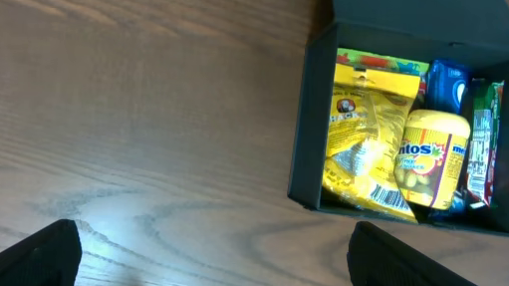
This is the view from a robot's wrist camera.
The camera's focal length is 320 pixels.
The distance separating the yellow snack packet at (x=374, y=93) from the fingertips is 0.31 m.
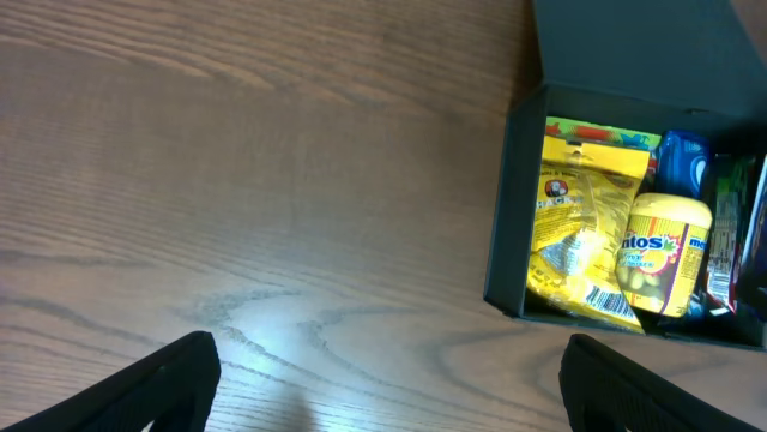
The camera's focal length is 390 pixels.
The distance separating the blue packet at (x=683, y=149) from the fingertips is 0.37 m.
